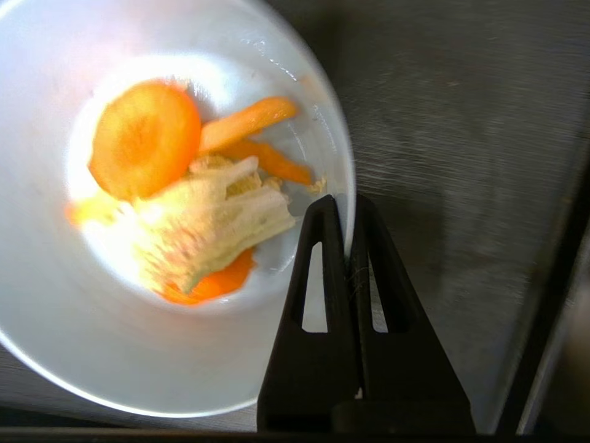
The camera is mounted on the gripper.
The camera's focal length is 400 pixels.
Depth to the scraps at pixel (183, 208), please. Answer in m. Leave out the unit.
0.139
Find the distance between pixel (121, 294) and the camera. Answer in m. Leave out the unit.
0.156
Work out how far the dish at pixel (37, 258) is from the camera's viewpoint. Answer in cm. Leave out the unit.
14.2
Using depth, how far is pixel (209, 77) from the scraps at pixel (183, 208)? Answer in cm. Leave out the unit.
4.6
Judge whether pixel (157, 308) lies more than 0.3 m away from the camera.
no
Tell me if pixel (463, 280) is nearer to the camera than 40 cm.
yes
